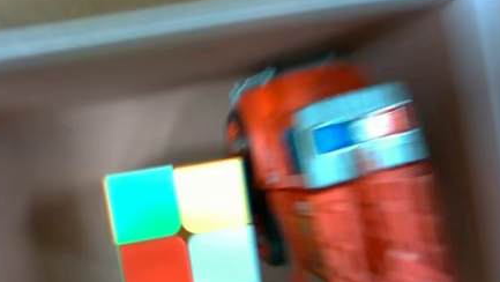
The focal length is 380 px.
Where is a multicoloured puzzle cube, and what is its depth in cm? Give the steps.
Pixel: (178, 208)
Endpoints: (116, 244), (250, 221)
Size in pixels = √((250 − 116)² + (244 − 221)²) = 136 px
Physical size ≈ 4.4 cm
Distance = focal length × physical size / size in pixels = 380 × 4.4 / 136 = 12.3 cm
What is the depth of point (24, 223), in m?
0.172
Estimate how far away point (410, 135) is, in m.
0.117
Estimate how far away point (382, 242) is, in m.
0.118
